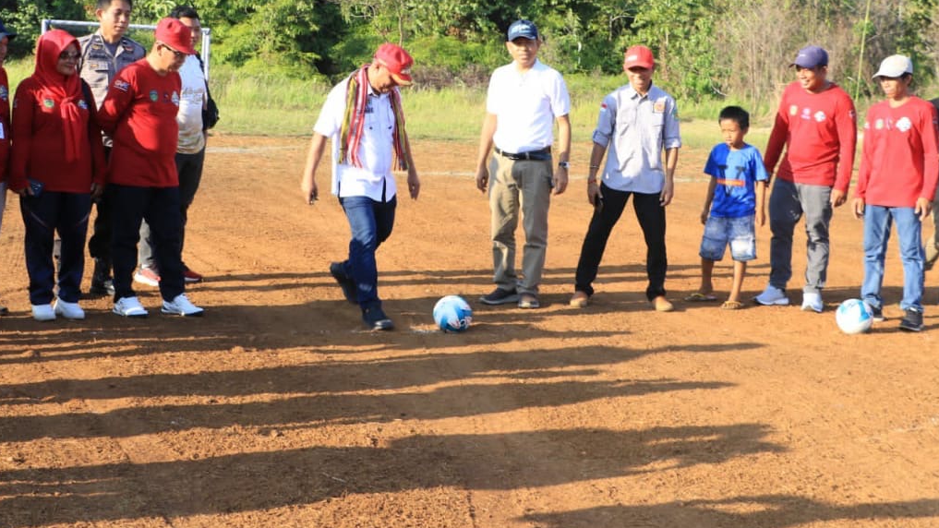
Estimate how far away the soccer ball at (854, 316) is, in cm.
823.4
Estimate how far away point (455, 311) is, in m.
7.914
